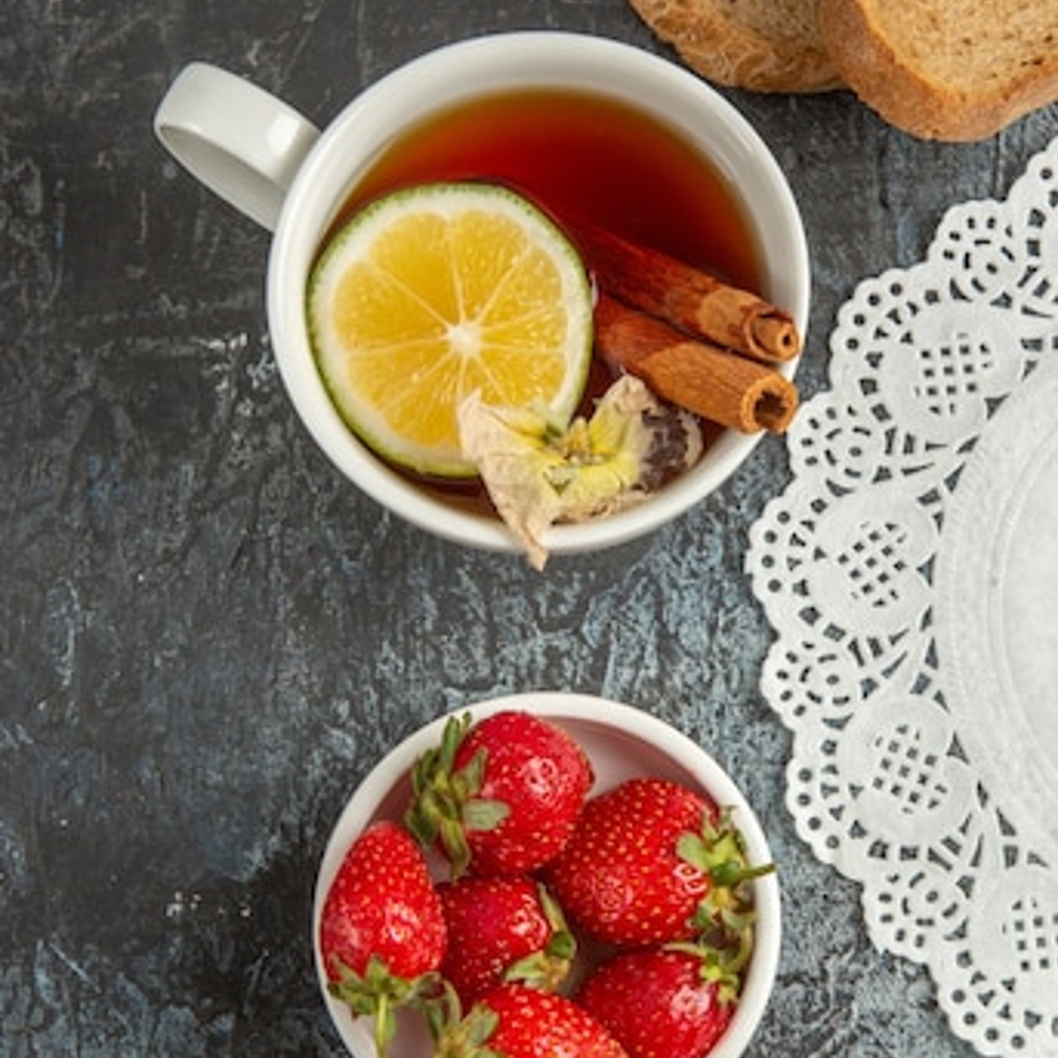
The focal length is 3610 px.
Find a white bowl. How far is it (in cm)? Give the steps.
Location: (609, 763)
Opposite edges: (331, 837), (775, 942)
Apparent size = √((775 − 331)² + (942 − 837)²) = 456 px
True size ≈ 8.7 cm
Depth = focal length × true size ÷ apparent size = 3610 × 8.7 ÷ 456 = 68.9 cm
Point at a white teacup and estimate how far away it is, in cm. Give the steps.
Location: (402, 106)
Opposite edges: (168, 149), (803, 316)
Apparent size = √((803 − 168)² + (316 − 149)²) = 657 px
True size ≈ 11.9 cm
Depth = focal length × true size ÷ apparent size = 3610 × 11.9 ÷ 657 = 65.4 cm
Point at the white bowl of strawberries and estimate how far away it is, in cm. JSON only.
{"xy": [547, 923], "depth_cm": 67.8}
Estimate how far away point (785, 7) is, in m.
0.723
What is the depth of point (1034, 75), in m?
0.709
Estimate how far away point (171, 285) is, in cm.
72.5
